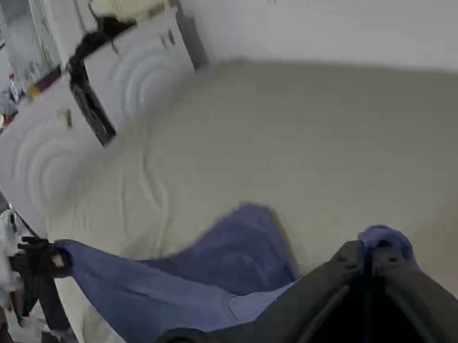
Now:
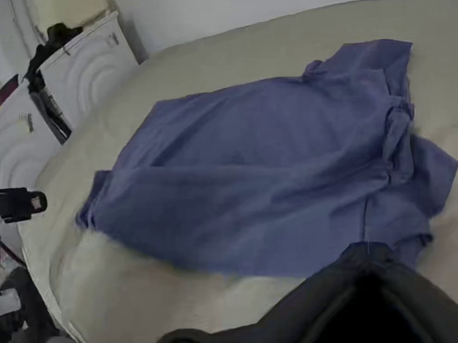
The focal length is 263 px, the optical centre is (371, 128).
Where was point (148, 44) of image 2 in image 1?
[209, 48]
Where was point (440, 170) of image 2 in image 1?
out of view
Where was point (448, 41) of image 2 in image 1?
out of view
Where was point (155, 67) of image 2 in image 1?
[209, 86]
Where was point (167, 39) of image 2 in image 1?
[230, 47]
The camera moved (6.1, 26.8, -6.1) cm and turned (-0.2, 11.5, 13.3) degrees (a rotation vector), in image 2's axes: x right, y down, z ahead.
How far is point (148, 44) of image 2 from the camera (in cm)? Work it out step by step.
Match in image 1: (209, 48)
Lens distortion: too large to triangulate
Depth by eye ~ 113.7 cm
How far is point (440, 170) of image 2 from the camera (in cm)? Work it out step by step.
Match in image 1: out of view, so can't triangulate
Depth by eye ~ 26.1 cm
